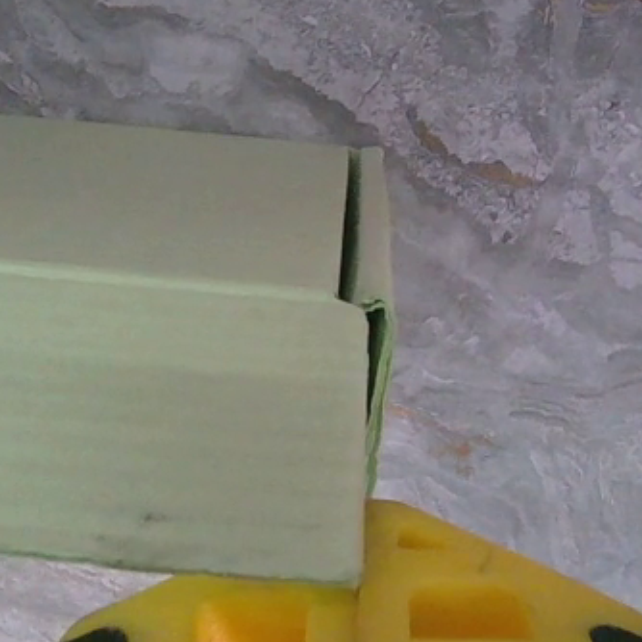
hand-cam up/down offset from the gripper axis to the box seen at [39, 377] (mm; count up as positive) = +27
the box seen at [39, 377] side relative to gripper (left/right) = left
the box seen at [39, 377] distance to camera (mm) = 79
